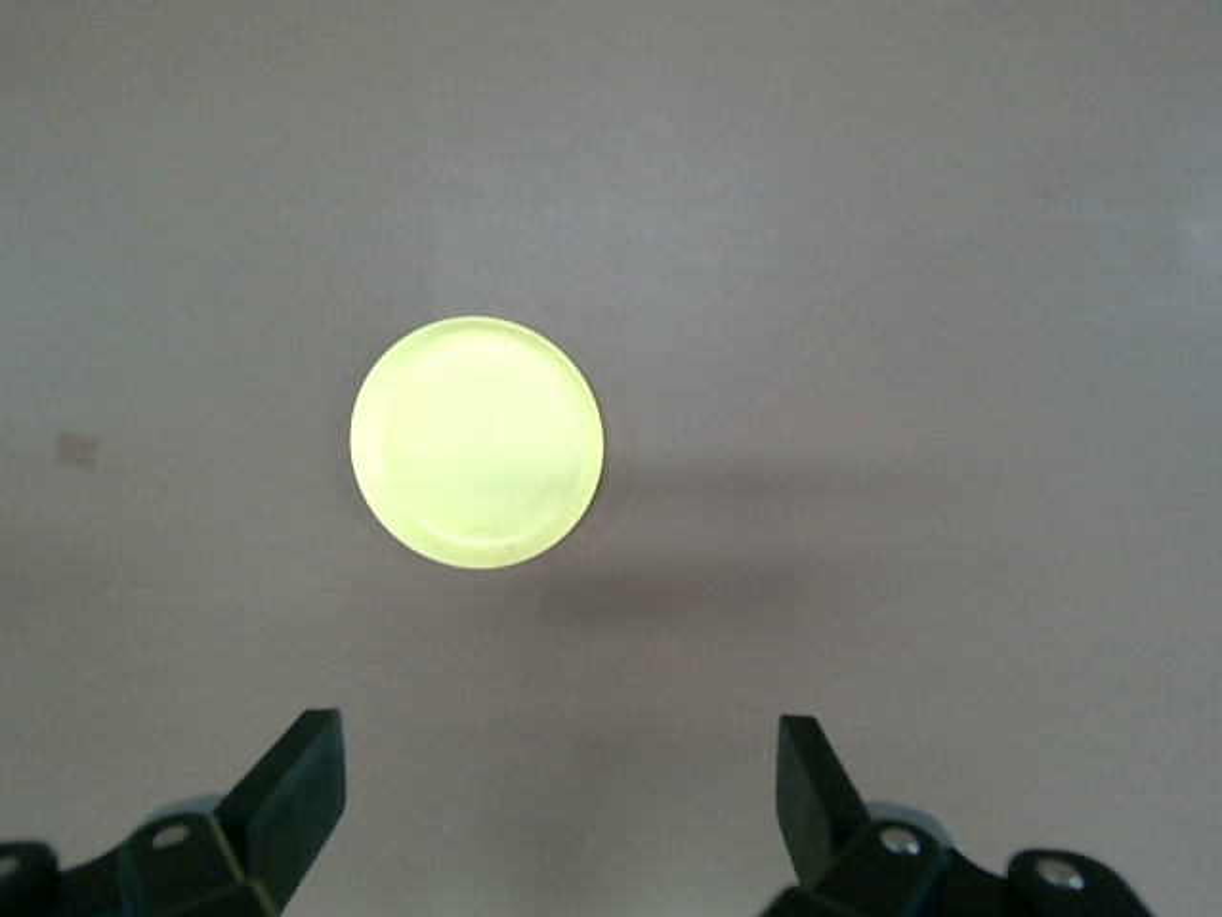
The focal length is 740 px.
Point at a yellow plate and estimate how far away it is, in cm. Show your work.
Position in the image: (478, 425)
Edges: (350, 442), (602, 442)
Apparent size = 602 - 350 = 252 px
Actual size ~ 19.0 cm
Depth = focal length * actual size / apparent size = 740 * 19.0 / 252 = 55.8 cm
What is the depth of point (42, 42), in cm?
52.0
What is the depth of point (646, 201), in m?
0.533
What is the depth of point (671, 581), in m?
0.573
